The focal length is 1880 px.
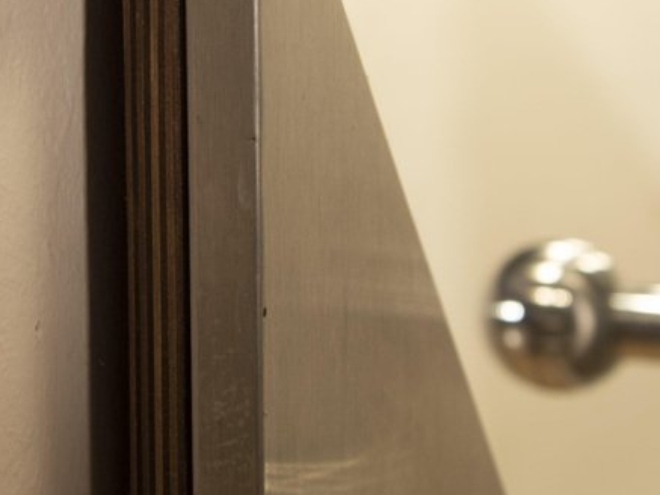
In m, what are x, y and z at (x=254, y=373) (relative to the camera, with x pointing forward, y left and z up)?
(0.25, 0.01, -0.02)

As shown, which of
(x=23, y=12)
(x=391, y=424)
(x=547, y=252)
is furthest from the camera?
(x=547, y=252)

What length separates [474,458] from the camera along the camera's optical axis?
31 cm

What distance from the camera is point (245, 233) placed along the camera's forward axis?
246 mm

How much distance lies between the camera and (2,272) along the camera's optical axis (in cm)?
23

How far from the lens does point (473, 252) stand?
312mm

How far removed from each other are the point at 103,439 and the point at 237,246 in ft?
0.11

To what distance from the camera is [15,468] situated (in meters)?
0.24

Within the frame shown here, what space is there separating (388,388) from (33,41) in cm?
8

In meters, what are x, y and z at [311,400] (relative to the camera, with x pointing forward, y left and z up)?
(0.26, 0.00, -0.02)

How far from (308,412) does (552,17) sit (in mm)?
106

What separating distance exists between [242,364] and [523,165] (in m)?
0.10

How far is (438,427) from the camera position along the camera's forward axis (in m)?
0.30

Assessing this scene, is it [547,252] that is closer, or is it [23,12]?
[23,12]

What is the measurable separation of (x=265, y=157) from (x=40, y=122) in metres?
0.03

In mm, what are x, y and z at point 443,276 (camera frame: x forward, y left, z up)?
(301, -18, -5)

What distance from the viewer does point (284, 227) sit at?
0.25 metres

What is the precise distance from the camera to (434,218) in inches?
11.7

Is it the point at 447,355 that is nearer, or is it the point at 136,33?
the point at 136,33

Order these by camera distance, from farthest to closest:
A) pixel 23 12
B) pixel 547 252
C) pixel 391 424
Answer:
pixel 547 252 → pixel 391 424 → pixel 23 12

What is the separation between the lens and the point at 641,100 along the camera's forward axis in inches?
14.3

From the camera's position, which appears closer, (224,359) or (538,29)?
(224,359)

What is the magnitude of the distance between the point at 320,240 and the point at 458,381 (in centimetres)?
6
